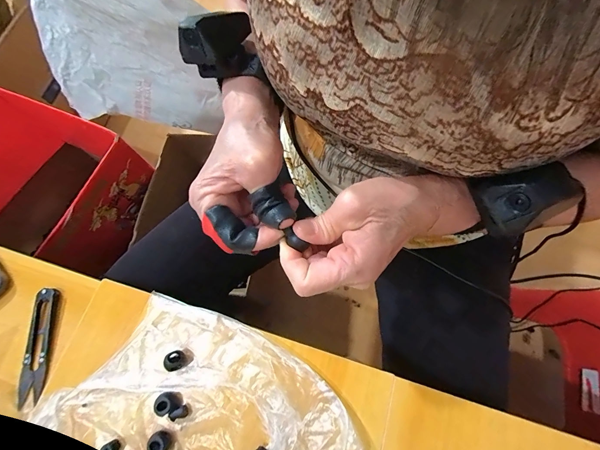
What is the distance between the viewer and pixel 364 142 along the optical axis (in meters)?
0.192

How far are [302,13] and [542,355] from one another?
0.905 metres

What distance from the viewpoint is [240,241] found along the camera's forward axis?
19.9 cm

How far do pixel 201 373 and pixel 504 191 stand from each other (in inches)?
10.75

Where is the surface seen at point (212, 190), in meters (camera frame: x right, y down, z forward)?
(-0.060, -0.024, 0.199)

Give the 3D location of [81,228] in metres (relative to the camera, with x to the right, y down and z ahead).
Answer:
(-0.390, 0.006, 0.520)

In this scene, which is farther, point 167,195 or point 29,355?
point 167,195

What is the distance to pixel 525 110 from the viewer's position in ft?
0.431

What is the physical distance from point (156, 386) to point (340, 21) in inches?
12.15

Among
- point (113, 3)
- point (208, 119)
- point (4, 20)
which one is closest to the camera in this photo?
point (113, 3)

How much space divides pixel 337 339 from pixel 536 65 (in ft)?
2.281

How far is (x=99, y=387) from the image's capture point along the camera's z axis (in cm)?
25.8

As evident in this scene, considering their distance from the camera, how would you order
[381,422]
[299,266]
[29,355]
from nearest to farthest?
[299,266] → [381,422] → [29,355]

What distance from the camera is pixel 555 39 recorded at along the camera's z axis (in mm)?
115

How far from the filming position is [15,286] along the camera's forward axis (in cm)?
29.5

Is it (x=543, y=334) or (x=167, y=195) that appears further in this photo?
(x=543, y=334)

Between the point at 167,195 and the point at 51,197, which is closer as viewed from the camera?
the point at 167,195

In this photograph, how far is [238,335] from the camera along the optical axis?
0.873 feet

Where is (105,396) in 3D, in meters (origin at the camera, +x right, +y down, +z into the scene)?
(-0.170, 0.150, 0.257)

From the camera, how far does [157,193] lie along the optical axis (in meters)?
0.630

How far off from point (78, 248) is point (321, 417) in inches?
20.48

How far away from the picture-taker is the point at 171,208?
2.129 ft

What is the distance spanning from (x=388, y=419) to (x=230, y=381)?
13.9 cm
